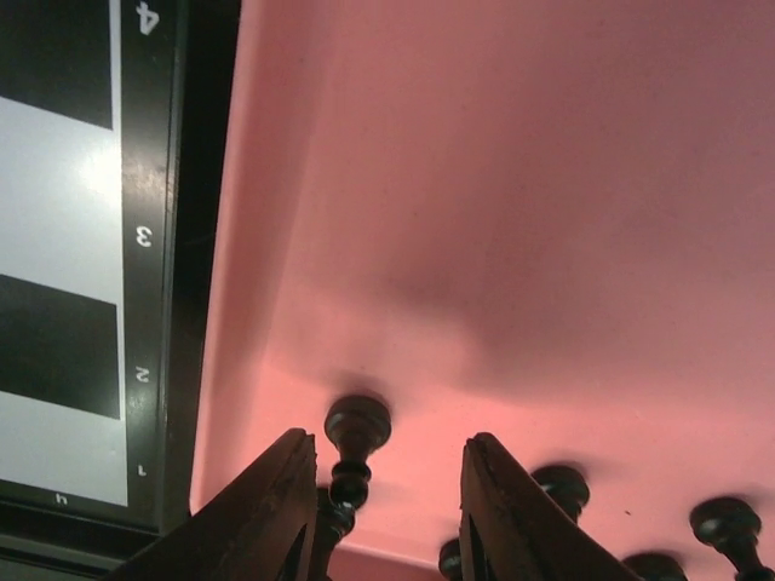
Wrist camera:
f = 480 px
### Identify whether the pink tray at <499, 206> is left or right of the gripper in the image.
Right.

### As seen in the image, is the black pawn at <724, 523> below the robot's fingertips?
Yes.

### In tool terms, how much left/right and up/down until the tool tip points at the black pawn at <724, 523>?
Right 3.3 inches, down 1.3 inches.

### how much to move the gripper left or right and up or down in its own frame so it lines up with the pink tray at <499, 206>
Right 0.7 inches, up 1.9 inches.

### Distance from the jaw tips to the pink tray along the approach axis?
~0.4 inches.

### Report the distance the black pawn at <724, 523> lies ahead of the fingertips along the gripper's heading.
~0.5 inches.

